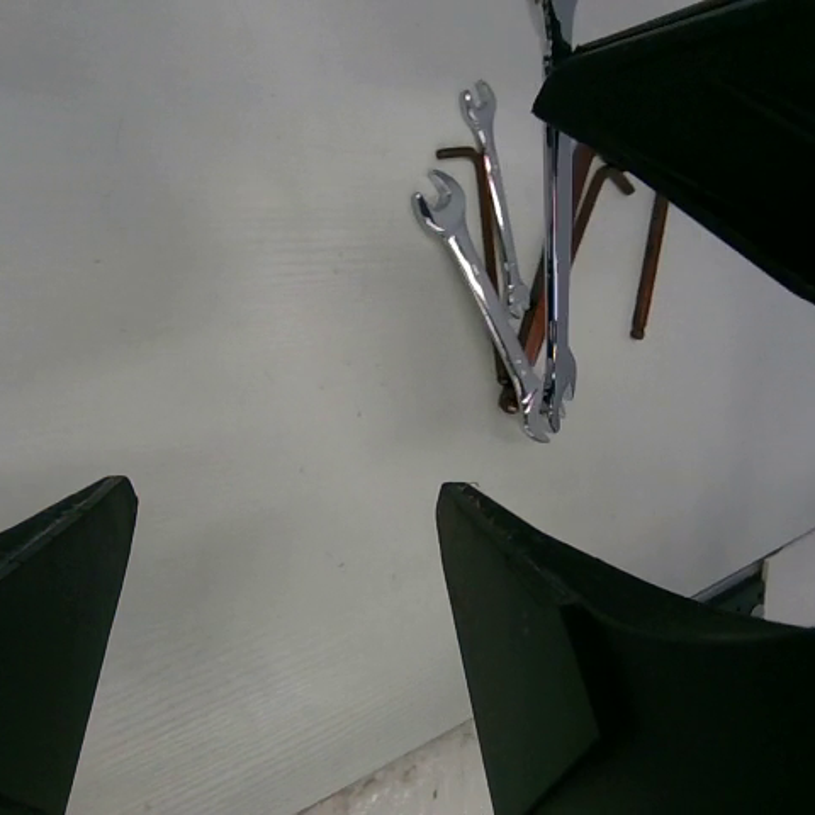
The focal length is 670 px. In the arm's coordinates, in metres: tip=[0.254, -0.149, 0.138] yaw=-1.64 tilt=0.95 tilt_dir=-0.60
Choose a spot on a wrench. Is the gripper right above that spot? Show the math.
Wrench: at (444, 216)
Where the gripper would land: (111, 435)
Error right in the image ~ 0.165 m
Error up in the image ~ 0.098 m
Image right, in the arm's axes = (cos(yaw), sin(yaw)) = (cos(-1.64), sin(-1.64)) = (-0.069, -0.998)
Image up, in the arm's axes = (-sin(yaw), cos(yaw)) = (0.998, -0.069)
Move = error right * image right + error up * image up = 0.165 * (-0.069, -0.998) + 0.098 * (0.998, -0.069) = (0.086, -0.171) m
New position = tip + move = (0.254, -0.149) + (0.086, -0.171) = (0.340, -0.320) m
Distance to move = sqrt(0.086**2 + (-0.171)**2) = 0.191 m
Lined up (within 0.02 m)? 0.191 >= 0.02, so no
